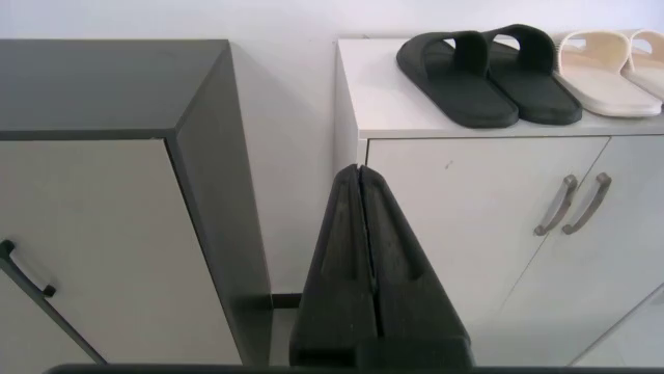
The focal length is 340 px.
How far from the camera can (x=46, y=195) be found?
0.35 meters

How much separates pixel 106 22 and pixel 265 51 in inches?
9.79

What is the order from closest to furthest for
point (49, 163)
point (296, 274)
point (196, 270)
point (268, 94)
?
point (49, 163), point (196, 270), point (268, 94), point (296, 274)

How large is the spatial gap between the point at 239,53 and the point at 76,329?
521 millimetres

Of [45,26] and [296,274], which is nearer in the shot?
[45,26]

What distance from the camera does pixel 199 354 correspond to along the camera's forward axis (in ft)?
2.04

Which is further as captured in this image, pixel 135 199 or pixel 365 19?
pixel 365 19

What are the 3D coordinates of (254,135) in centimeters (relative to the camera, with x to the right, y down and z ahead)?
(-15.3, -11.2, 67.8)

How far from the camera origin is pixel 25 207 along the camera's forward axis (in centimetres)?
35.8

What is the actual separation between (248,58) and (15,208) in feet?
1.26

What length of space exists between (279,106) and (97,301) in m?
0.43

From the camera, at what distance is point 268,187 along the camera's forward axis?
0.78 m

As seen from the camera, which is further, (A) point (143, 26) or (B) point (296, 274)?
(B) point (296, 274)

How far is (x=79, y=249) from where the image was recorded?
16.06 inches

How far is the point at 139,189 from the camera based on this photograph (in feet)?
1.16

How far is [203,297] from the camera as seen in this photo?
49.1cm

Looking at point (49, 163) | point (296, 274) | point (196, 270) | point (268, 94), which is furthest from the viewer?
point (296, 274)

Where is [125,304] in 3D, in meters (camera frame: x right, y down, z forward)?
(-0.302, 0.166, 0.492)

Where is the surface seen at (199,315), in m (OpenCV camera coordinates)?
(-0.205, 0.192, 0.525)

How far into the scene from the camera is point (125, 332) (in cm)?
55.1

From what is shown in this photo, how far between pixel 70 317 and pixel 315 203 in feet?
1.66

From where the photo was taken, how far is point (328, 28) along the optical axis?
55.1 cm
